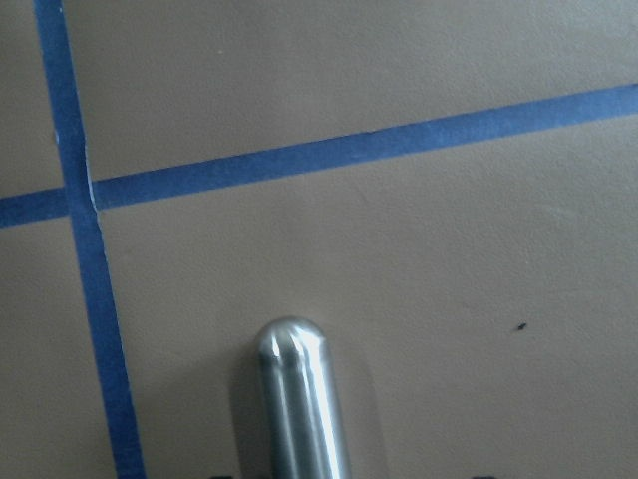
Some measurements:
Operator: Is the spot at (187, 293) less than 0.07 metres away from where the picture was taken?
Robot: no
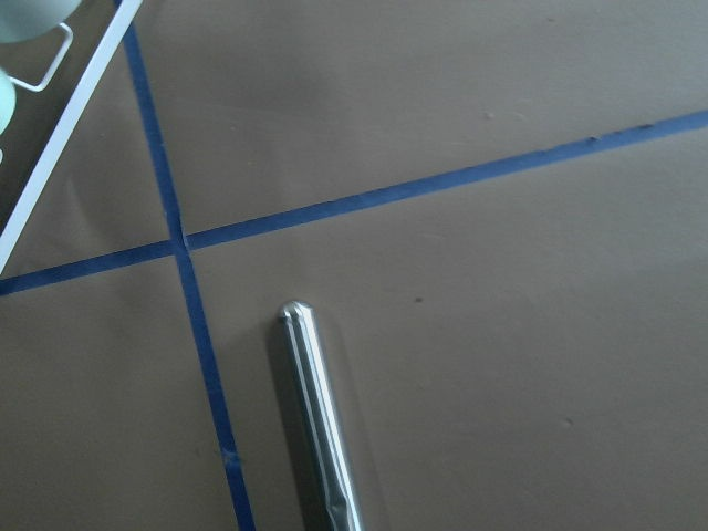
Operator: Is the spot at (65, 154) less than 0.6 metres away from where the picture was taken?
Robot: yes
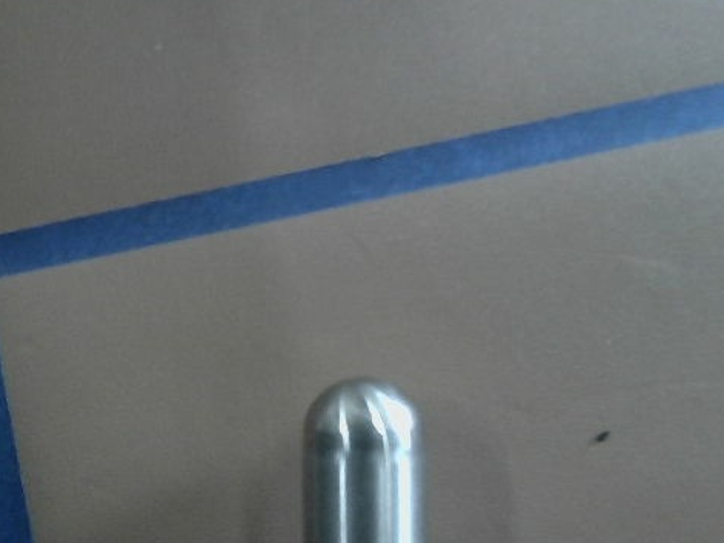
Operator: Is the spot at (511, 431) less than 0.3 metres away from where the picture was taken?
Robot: yes
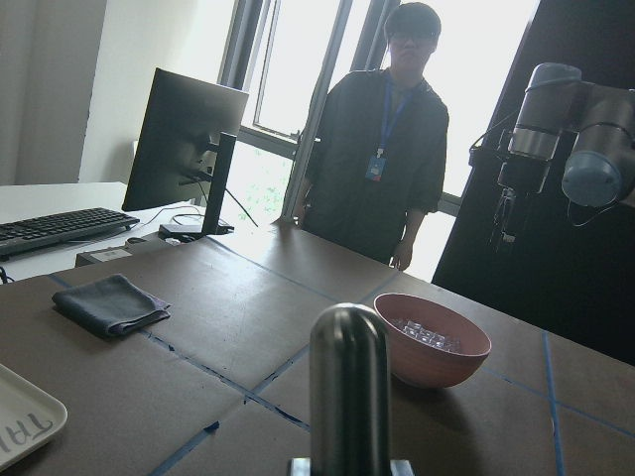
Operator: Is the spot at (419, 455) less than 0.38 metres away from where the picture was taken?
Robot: no
